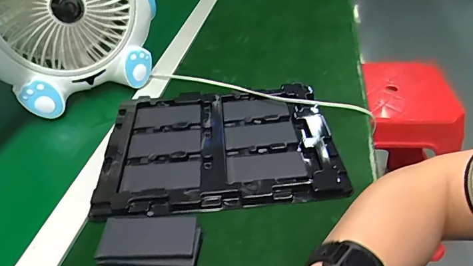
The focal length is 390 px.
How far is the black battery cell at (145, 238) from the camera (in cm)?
36.2
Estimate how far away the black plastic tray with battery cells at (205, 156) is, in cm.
48.7
